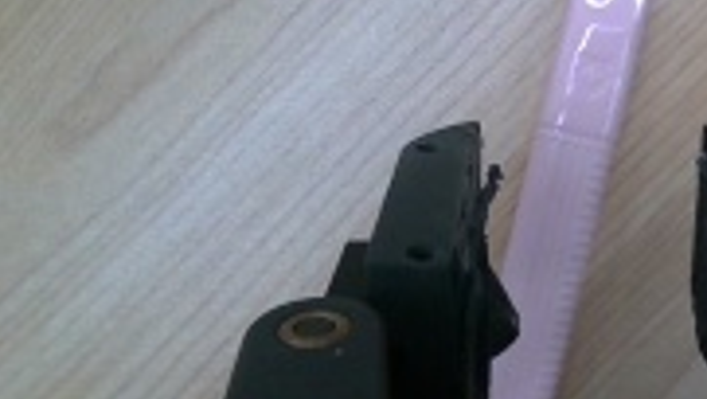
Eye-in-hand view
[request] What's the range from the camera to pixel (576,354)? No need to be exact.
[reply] 13 cm
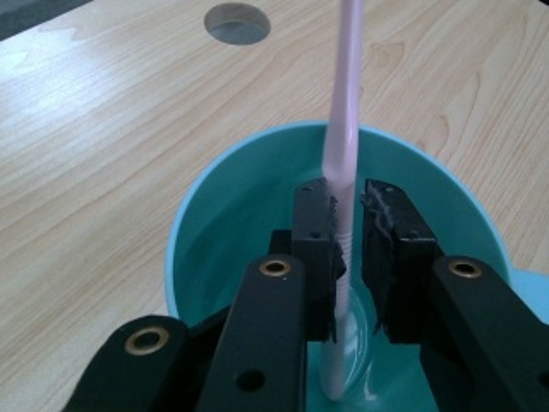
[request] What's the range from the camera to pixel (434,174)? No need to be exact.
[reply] 11 cm
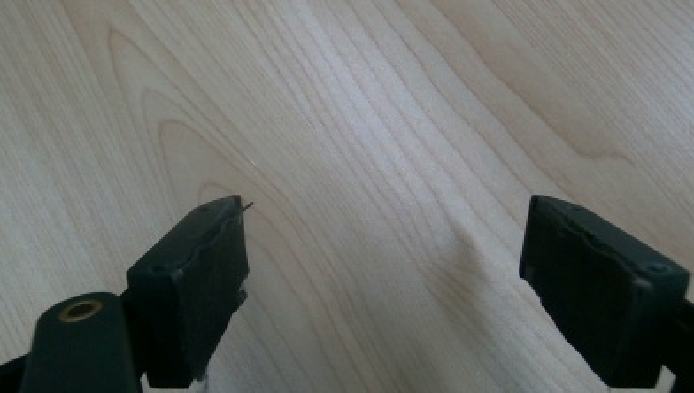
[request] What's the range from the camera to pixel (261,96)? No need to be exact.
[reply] 15 cm
